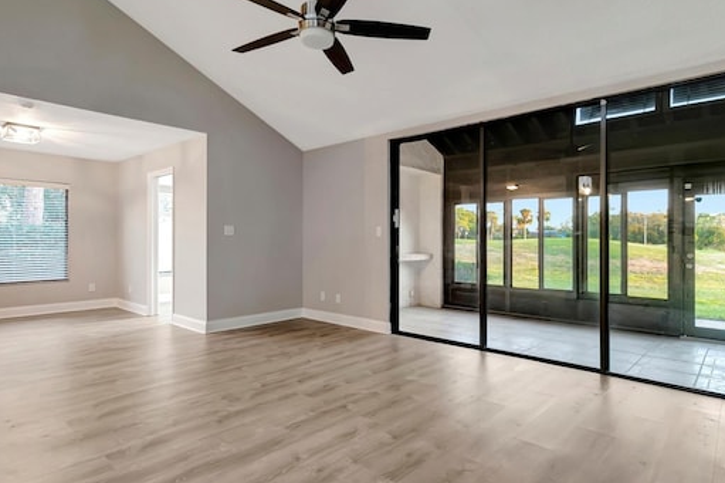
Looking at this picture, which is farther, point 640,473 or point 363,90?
point 363,90

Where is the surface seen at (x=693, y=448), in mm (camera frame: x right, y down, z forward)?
(1954, 1218, 2425)

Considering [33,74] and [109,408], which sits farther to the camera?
[33,74]

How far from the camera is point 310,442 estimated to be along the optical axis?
2.56 m

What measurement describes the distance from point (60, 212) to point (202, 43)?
429 cm

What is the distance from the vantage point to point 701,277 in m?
3.54

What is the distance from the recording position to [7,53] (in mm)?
4108

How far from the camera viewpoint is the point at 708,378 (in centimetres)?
340

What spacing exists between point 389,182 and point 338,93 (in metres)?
1.28

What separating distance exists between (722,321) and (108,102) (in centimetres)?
639

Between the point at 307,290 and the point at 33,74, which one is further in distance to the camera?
the point at 307,290

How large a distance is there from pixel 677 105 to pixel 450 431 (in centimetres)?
333

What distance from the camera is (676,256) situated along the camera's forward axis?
3659 millimetres

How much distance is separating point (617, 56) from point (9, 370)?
19.7ft

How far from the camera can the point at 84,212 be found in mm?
7419

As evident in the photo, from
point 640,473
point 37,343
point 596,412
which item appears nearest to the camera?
point 640,473

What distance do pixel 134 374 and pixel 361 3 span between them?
3.78m

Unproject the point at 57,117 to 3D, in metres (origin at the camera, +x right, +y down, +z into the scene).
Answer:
(-3.41, -1.39, 4.91)

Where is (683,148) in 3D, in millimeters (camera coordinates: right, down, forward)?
(2824, -818, 3617)

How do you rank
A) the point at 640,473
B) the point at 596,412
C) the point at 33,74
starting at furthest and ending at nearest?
1. the point at 33,74
2. the point at 596,412
3. the point at 640,473

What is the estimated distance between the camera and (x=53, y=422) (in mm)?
2890

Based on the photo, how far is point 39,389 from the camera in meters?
3.51

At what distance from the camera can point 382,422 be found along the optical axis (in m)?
2.83
